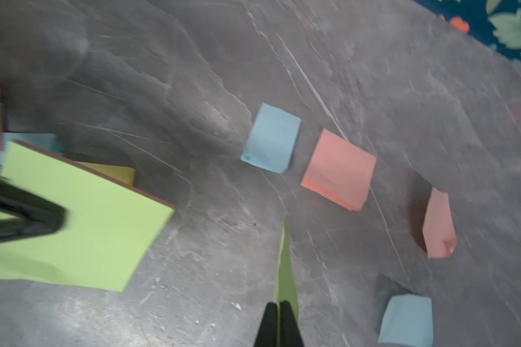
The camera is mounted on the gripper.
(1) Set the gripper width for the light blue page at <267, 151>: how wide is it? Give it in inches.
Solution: For the light blue page at <267, 151>, the width is 2.1 in.
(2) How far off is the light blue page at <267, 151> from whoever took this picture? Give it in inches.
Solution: The range from the camera to the light blue page at <267, 151> is 9.9 in.
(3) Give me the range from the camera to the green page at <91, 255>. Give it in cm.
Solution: The z-distance from the camera to the green page at <91, 255> is 12.1 cm.
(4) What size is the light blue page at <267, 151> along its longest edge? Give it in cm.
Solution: The longest visible dimension of the light blue page at <267, 151> is 7.5 cm.
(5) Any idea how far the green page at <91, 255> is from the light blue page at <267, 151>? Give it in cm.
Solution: Going straight from the green page at <91, 255> to the light blue page at <267, 151> covers 17.7 cm.
